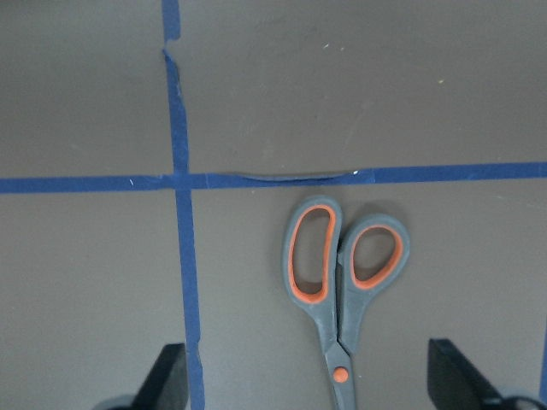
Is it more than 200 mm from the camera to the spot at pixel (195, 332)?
yes
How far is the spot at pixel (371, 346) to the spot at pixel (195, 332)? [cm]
Somewhere around 12 cm.
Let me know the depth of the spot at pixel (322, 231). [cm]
It's roughly 25 cm from the lens.
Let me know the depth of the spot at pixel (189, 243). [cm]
I'd estimate 25 cm.
